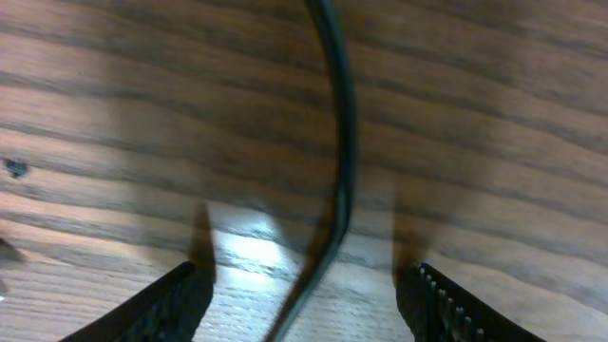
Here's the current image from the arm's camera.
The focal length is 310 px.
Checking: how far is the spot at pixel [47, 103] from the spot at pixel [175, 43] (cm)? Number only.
3.6

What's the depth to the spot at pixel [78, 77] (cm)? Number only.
7.4

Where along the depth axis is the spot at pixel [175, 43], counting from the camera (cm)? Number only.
7.1

